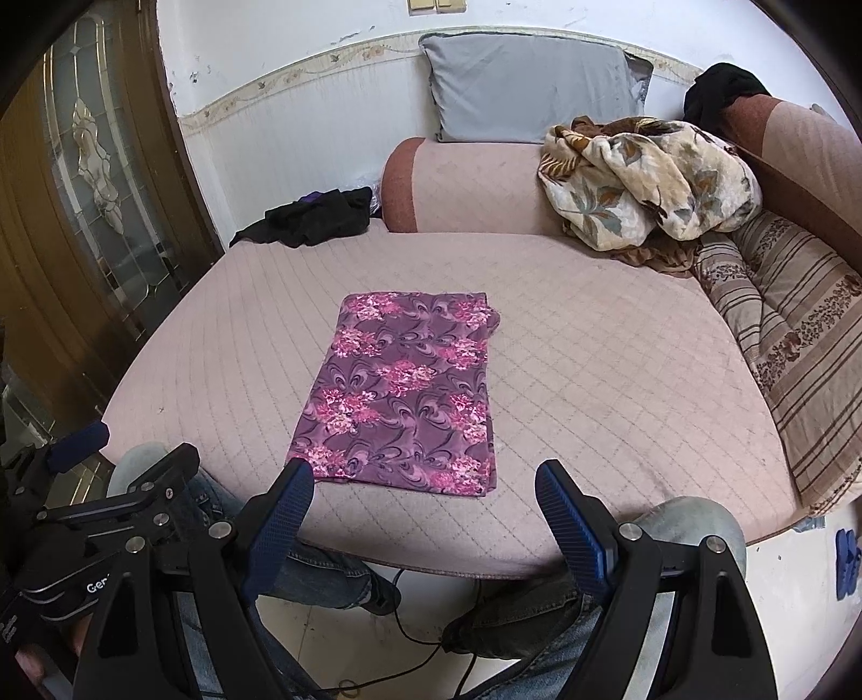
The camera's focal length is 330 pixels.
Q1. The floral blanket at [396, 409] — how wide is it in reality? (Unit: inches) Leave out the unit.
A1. 8.3

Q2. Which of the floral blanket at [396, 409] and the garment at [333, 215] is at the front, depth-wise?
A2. floral blanket

